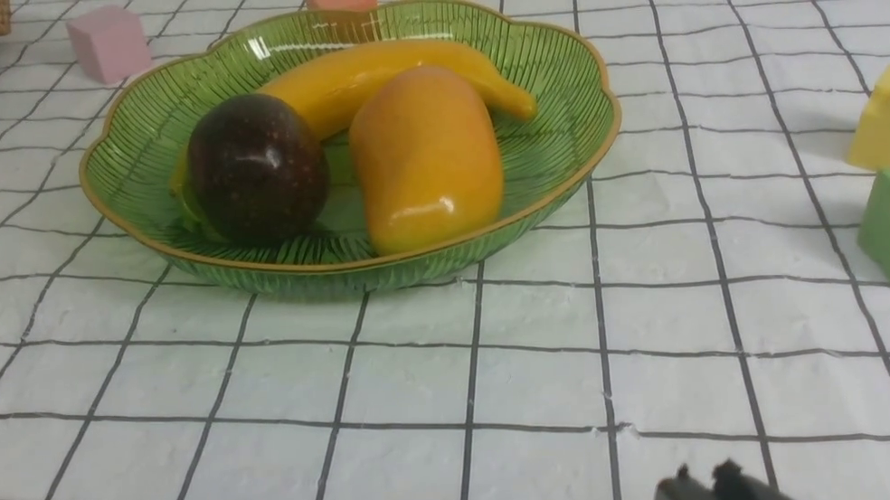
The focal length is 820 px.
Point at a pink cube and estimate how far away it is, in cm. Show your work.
Location: (108, 42)
Edge pixels: (77, 56), (143, 32)
Size in the image = √((143 - 77)² + (56 - 32)²) = 70 px
Real size ≈ 4.5 cm
Depth = focal length × real size / size in the image = 820 × 4.5 / 70 = 52.7 cm
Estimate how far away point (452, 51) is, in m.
0.428
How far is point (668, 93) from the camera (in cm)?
44.1
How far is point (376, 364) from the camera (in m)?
0.316
